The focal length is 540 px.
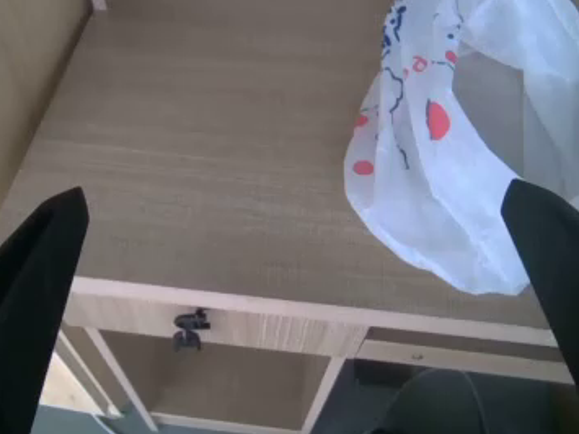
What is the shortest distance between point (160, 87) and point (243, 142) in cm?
10.4

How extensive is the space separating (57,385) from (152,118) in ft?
1.678

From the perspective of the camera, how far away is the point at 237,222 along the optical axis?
422mm

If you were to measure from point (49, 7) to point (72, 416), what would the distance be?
75.8 centimetres

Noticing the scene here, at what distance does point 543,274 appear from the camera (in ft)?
0.373

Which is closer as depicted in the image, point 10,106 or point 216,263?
point 216,263

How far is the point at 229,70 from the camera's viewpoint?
0.522 meters

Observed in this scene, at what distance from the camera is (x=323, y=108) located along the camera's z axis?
502 millimetres

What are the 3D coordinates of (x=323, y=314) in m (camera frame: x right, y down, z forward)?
(0.023, 0.070, 0.393)

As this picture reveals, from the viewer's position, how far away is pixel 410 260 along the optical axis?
38.3 centimetres

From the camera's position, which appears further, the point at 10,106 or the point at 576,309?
the point at 10,106

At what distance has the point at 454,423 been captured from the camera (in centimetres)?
101.5

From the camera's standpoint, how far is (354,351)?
49.6cm

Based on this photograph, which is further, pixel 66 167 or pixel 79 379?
pixel 79 379

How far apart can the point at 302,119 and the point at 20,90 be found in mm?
250

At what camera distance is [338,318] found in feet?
1.296

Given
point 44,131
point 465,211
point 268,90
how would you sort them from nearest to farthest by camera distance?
1. point 465,211
2. point 44,131
3. point 268,90

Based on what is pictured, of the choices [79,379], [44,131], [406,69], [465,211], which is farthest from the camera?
[79,379]

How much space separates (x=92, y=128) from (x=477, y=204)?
0.319 m

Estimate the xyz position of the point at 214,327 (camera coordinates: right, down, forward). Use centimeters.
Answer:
(-6.6, 9.5, 45.8)

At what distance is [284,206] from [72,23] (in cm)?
29.7

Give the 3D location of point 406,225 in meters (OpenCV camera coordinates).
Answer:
(0.080, 0.007, 0.385)

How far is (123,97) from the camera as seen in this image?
0.489 m
